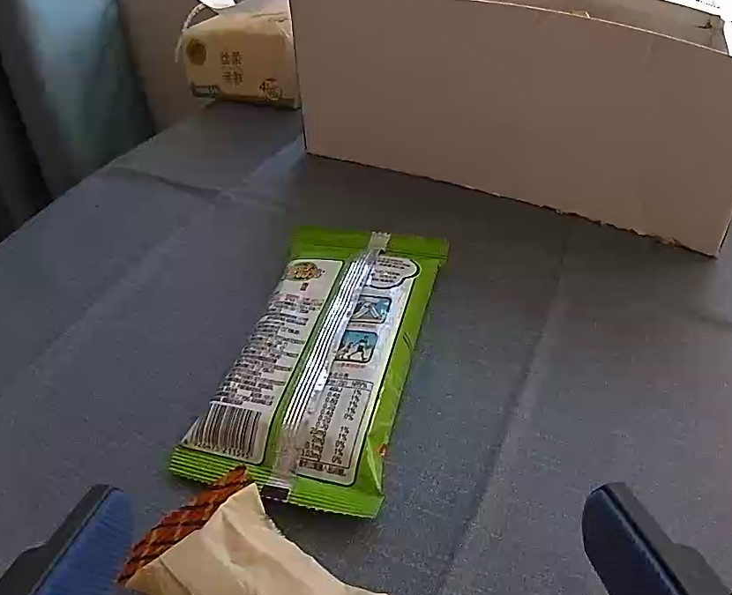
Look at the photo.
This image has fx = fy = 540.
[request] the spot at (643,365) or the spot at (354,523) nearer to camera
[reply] That's the spot at (354,523).
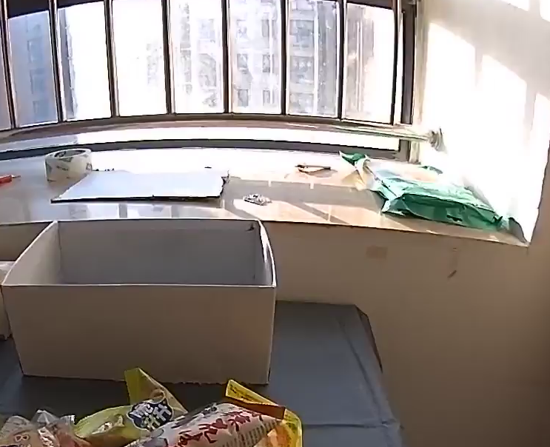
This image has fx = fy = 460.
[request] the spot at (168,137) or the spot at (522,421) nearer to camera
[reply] That's the spot at (522,421).
